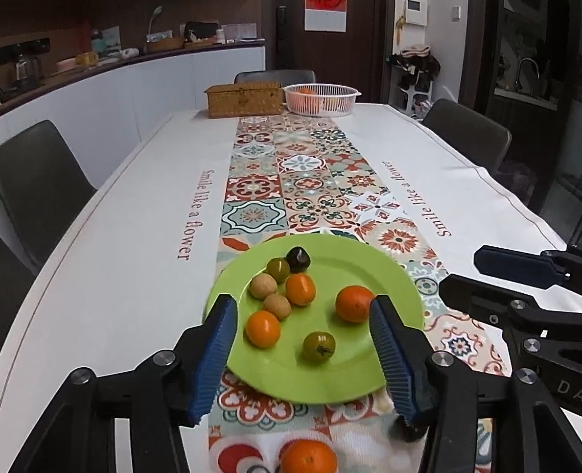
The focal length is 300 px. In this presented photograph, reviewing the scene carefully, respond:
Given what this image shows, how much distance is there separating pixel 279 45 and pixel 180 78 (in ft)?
2.715

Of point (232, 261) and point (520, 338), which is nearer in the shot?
point (520, 338)

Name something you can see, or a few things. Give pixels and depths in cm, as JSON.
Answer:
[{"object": "dark fruit", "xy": [297, 258], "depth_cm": 33.2}, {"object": "white basket", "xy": [321, 98], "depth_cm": 85.4}, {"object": "wicker box", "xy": [244, 99], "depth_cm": 89.1}, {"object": "green plate", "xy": [355, 264], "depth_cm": 34.3}, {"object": "big tangerine", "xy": [354, 303], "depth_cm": 26.9}]

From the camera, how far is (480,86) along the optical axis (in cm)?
147.5

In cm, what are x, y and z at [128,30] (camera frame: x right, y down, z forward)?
(-116.2, -142.2, 152.0)

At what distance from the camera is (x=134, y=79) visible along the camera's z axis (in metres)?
1.531

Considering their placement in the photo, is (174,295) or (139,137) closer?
(174,295)

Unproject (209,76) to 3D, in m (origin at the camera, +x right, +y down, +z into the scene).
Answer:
(-0.513, -0.979, 1.620)

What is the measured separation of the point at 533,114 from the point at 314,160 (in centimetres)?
224.5

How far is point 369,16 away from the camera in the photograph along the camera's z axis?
1.829 m

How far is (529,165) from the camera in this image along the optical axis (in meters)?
1.845

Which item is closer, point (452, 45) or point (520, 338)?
point (520, 338)

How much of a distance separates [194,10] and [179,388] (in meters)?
2.222

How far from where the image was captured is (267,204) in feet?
1.563

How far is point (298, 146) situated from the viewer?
0.680 metres

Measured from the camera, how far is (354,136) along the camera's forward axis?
743 millimetres

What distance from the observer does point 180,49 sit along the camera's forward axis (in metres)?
1.538

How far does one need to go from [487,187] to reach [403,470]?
0.568 metres
